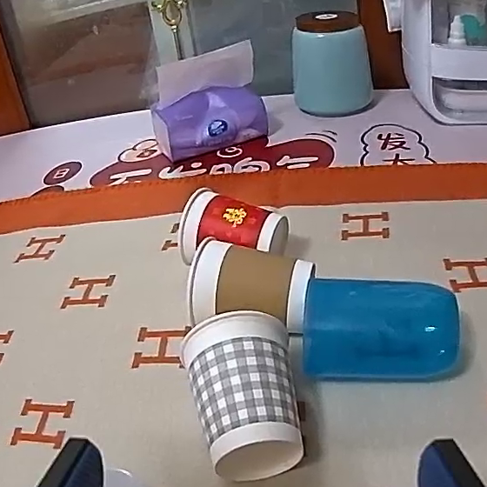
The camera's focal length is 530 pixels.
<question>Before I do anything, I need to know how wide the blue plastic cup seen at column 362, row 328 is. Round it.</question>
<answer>about 6 cm</answer>
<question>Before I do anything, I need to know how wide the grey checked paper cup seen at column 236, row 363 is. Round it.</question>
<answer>about 6 cm</answer>
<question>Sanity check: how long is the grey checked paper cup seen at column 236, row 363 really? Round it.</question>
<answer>about 10 cm</answer>
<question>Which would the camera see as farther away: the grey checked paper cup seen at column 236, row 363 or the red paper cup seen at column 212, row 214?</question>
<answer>the red paper cup</answer>
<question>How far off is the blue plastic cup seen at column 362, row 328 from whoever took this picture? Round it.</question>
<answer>about 33 cm</answer>
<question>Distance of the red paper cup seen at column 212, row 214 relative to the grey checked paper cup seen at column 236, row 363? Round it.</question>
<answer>about 17 cm</answer>
